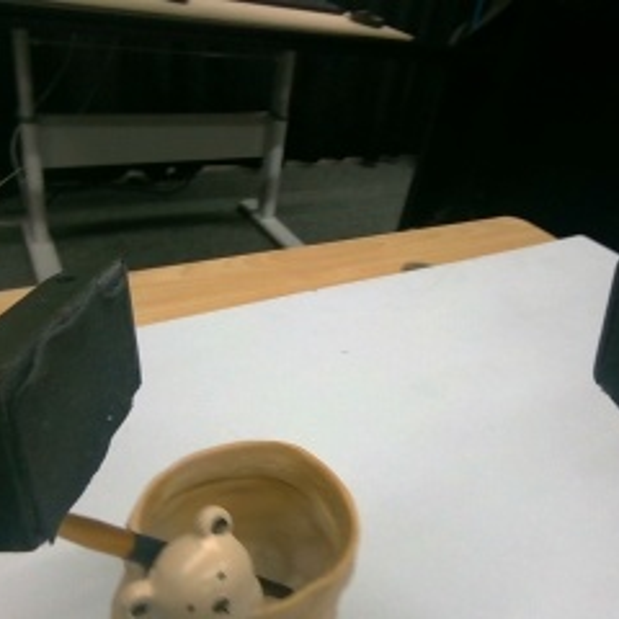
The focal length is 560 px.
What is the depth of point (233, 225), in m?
2.053
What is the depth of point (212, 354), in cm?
37.9
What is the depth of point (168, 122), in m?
1.749
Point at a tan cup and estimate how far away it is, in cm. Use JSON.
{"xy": [261, 478], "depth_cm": 22.3}
